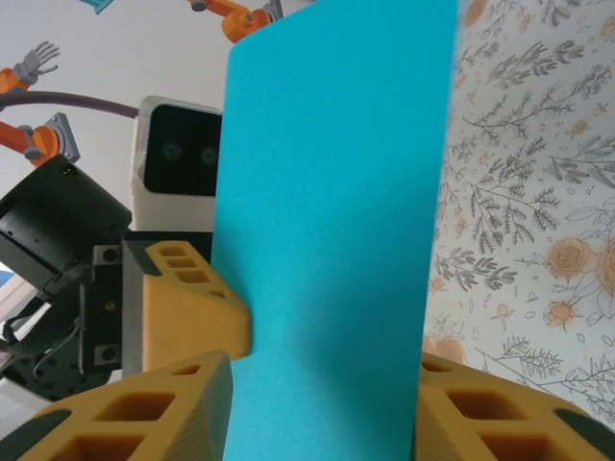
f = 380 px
Which is the more faraway one, the surface at (213,208) or the surface at (327,364)? Answer in a sentence. -> The surface at (213,208) is farther.
I'd like to know how much farther the surface at (110,61) is than the surface at (567,17) from where the camera is. A rough figure will do. Answer in a sentence. -> The surface at (110,61) is farther by 31 cm.
Which is at a greater distance from the camera, the surface at (379,170) or the surface at (298,21)? Answer in a sentence. -> The surface at (298,21) is the farther one.
From this vantage point, how far off is the surface at (264,45)? A rough figure will do. Tell me briefly. -> Close to 12 cm.
